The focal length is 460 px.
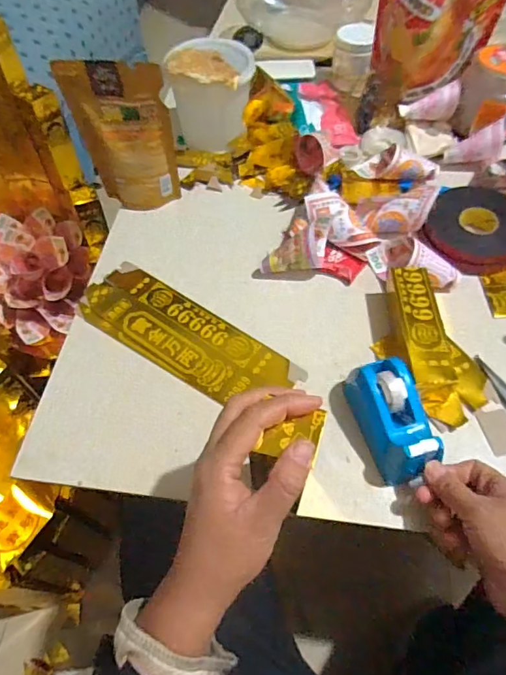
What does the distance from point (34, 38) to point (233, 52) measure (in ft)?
2.374

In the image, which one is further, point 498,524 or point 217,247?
point 217,247

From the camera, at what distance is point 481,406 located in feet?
1.541

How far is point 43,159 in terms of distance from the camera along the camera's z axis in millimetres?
735

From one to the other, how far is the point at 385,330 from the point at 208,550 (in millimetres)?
338

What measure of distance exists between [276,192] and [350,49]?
0.988ft

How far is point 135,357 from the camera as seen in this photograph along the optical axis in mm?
510

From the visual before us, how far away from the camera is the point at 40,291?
806 mm

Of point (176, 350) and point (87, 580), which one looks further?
point (87, 580)

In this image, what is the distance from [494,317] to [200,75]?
1.580 ft

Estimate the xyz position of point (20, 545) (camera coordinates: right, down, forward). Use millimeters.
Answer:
(-323, 288, 629)

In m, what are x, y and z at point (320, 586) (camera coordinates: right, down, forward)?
(0.122, 0.447, 0.821)

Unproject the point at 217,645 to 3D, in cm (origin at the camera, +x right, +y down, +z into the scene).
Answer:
(-2.5, 21.4, 31.7)

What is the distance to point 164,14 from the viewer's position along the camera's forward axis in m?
1.899

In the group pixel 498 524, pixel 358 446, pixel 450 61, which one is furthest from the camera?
pixel 450 61

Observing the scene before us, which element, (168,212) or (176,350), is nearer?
(176,350)

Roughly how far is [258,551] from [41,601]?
761mm

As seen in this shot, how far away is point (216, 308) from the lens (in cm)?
54.3

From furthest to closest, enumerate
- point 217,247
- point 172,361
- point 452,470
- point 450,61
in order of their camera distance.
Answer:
point 450,61 > point 217,247 > point 172,361 > point 452,470

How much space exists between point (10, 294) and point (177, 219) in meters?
0.359

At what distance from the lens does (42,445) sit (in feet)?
1.511

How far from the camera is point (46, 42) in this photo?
109.9cm

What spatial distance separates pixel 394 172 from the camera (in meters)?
0.624
